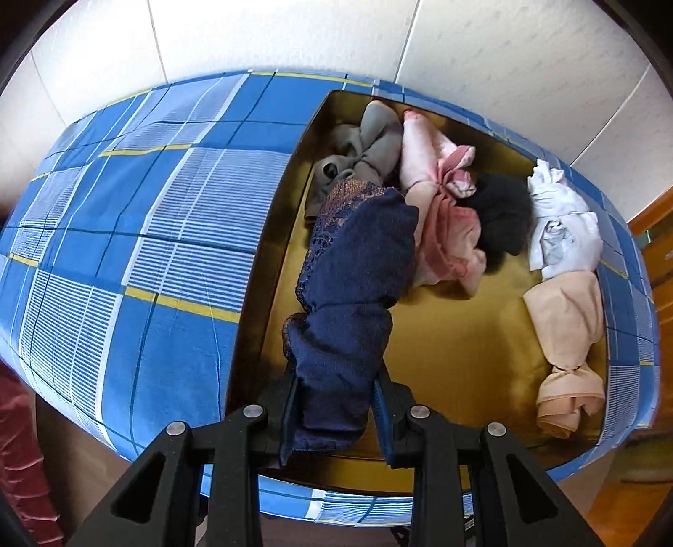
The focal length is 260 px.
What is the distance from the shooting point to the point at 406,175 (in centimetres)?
18.3

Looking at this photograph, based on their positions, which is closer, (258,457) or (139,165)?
(258,457)

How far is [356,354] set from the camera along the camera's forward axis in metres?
0.097

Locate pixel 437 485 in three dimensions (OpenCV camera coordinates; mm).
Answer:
(25, 48, 47)

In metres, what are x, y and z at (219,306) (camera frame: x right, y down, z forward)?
(-0.078, 0.010, 0.162)

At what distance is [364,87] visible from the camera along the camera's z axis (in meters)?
0.259

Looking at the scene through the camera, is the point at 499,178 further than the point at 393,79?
No

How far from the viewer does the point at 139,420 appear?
127 mm

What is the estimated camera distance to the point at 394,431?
0.072 m

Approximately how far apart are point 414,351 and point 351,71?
1.276ft

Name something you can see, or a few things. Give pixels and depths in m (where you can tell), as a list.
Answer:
- grey roll [362, 147]: 0.180 m
- beige roll [564, 337]
- yellow-lined box [454, 358]: 0.167 m
- navy lace cloth roll [353, 290]

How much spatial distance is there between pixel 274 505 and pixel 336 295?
0.154m

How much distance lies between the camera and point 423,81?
0.280m

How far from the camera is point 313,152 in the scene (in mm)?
178

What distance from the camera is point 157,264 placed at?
16.6 centimetres

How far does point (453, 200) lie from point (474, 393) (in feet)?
0.471

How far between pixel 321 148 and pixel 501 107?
34.8 centimetres
